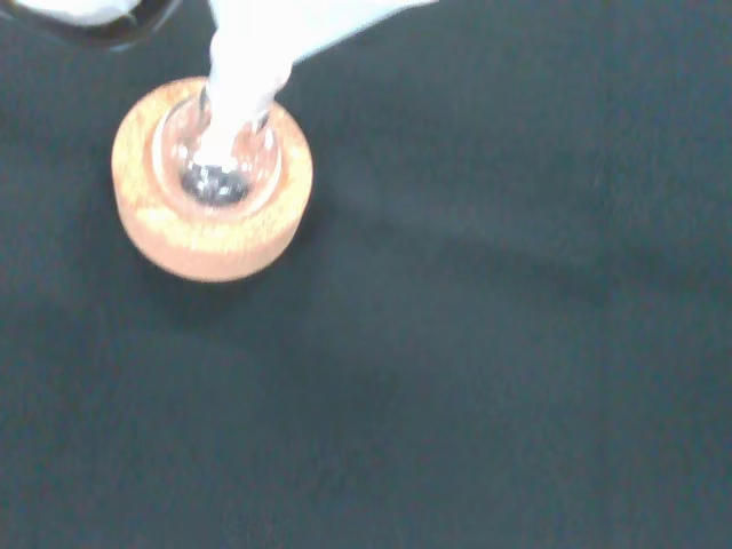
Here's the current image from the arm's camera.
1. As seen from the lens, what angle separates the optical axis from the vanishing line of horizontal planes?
65 degrees.
